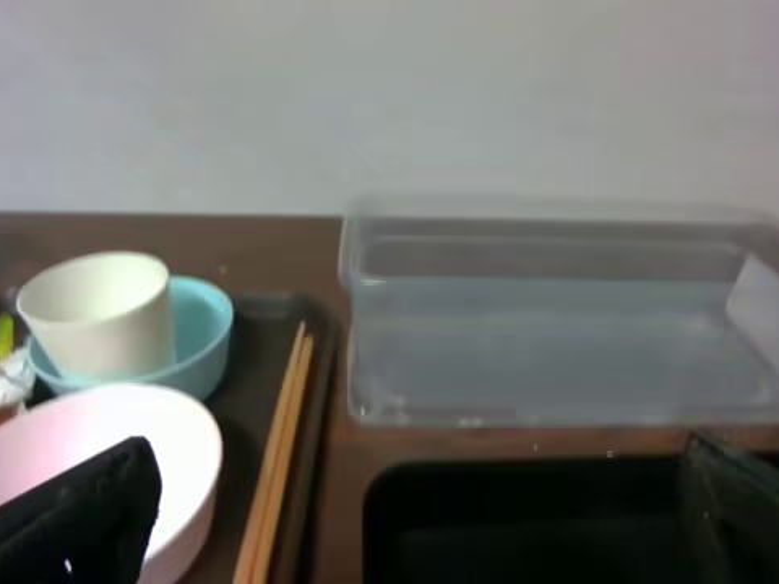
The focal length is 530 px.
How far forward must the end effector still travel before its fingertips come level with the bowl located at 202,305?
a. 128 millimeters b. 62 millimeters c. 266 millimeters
c
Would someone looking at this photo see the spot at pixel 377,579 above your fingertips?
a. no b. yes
a
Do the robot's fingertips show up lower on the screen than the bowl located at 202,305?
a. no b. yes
b
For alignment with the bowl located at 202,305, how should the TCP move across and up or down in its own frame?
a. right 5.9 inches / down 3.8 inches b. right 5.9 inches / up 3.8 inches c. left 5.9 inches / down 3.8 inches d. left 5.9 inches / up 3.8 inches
c
